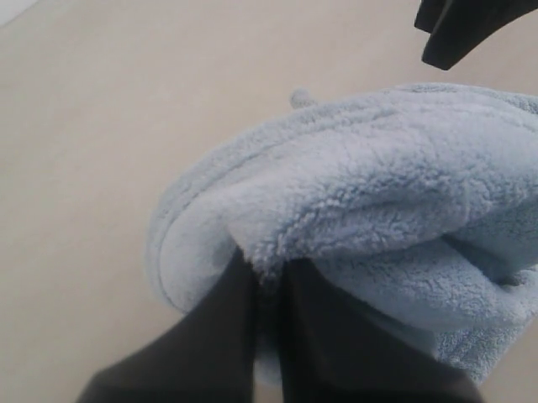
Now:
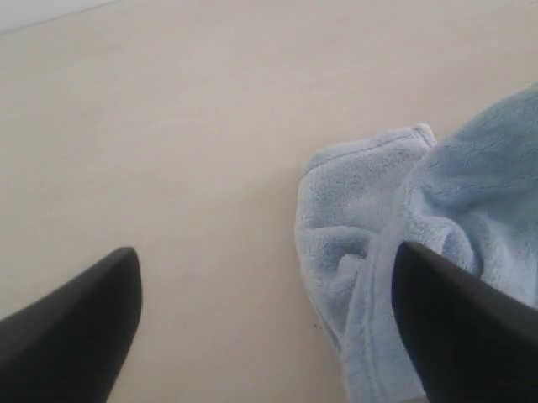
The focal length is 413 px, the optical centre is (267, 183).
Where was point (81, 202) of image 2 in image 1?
[25, 265]
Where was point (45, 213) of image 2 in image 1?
out of view
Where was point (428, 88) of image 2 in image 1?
[337, 33]
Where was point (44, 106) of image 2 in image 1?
out of view
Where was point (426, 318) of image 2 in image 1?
on the gripper
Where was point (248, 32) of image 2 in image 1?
[141, 27]
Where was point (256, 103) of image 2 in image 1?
[171, 103]
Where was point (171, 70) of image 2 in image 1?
[75, 94]
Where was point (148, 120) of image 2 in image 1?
[67, 156]
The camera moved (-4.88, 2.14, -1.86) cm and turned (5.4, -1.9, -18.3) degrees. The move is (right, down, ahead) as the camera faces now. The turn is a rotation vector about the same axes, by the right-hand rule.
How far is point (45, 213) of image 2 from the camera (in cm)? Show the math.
Same point in image 1: out of view, so can't triangulate
Depth by eye ≈ 41.8 cm
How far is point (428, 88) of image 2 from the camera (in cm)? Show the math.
Same point in image 1: (337, 33)
Lens distortion: small
Without the rotation = (337, 33) rotated by (-5.4, 1.9, 18.3) degrees = (386, 105)
Shift in x = 386 − 428 = -42 px
Pixels from centre = 386 − 267 = 119 px
Depth = (focal length × move right − pixels from centre × move ahead) / shift = (413 × (-4.88) − 119 × (-1.86)) / (-42) = (-2015.44 − (-221.34)) / (-42) = -1794.1 / (-42) = 42.7 cm
